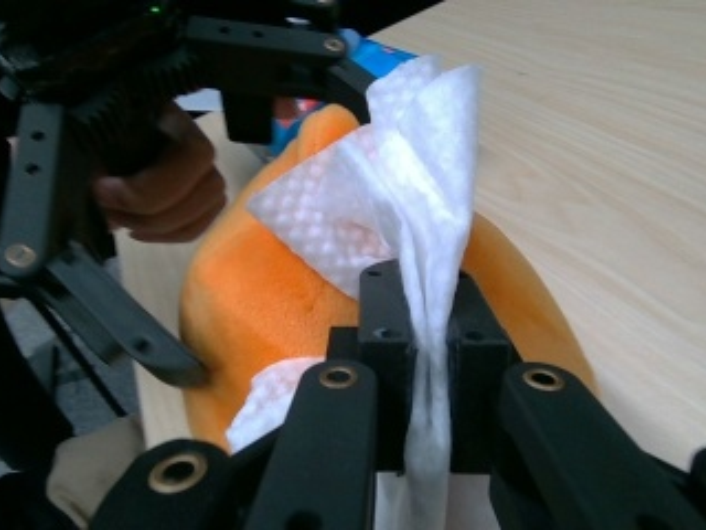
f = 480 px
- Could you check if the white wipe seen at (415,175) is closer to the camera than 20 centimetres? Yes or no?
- yes
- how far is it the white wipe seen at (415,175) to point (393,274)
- approximately 0.023 metres
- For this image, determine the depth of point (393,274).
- approximately 0.097 metres
